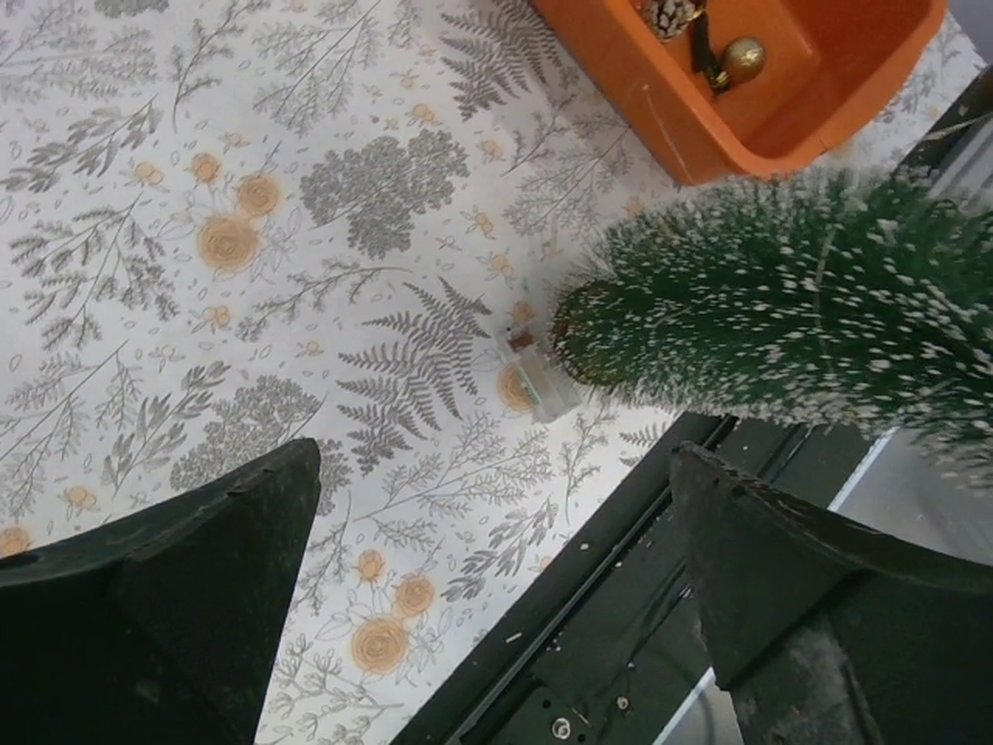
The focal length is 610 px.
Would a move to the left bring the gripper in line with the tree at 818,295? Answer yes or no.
no
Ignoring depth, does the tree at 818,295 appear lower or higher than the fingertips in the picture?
higher
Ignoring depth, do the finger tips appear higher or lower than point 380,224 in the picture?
lower
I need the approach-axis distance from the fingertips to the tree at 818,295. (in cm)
4.8 centimetres
